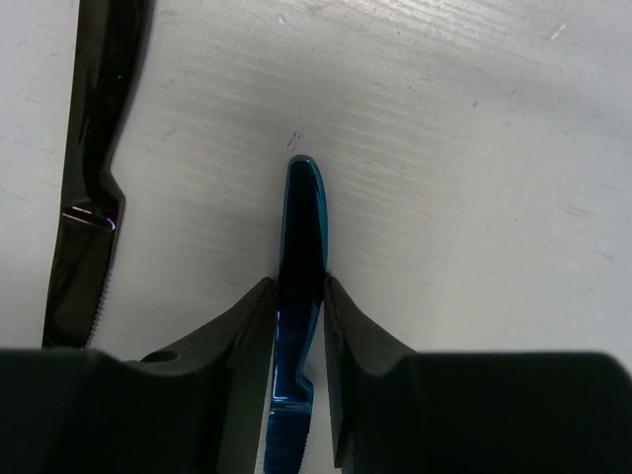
Find the distance between the surface at x=388, y=338 and the camera.
A: 175 mm B: 88 mm
Answer: B: 88 mm
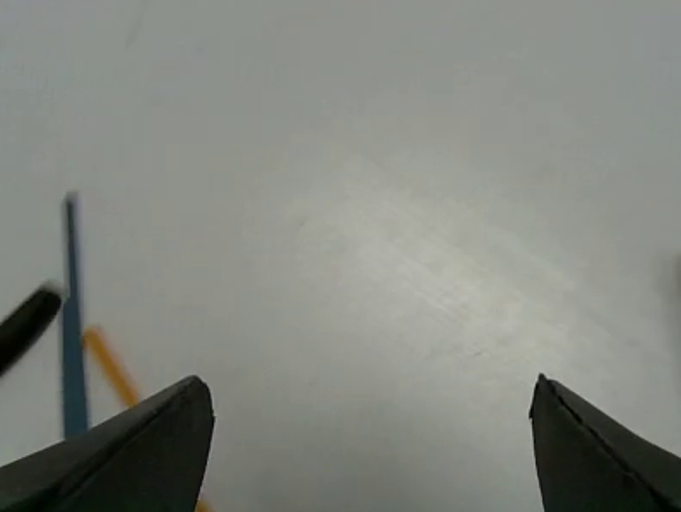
Find the distance between the surface at x=5, y=43 and the camera.
A: 170 mm B: 85 mm C: 340 mm
Answer: C: 340 mm
